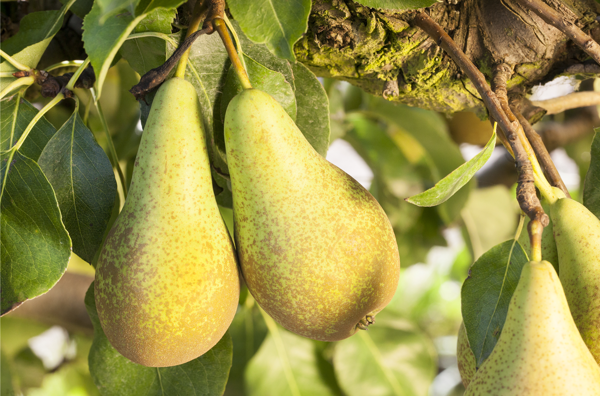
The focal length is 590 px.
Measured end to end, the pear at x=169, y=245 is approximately 11.9 centimeters.
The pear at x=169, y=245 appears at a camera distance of 23.9 centimeters.
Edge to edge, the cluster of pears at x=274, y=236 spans 12.0 centimeters.
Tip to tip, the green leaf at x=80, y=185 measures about 7.0 centimeters.
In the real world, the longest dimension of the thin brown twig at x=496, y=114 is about 10.0 centimeters.
